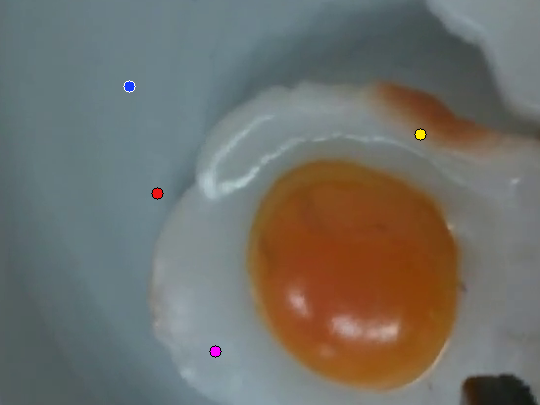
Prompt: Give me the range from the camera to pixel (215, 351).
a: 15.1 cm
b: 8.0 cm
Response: a: 15.1 cm

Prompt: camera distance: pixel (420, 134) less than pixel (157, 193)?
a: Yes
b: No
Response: a: Yes

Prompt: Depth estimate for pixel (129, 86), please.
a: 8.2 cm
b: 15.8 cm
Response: b: 15.8 cm

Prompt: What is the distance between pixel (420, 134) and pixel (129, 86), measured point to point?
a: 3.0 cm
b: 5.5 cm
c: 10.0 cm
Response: b: 5.5 cm

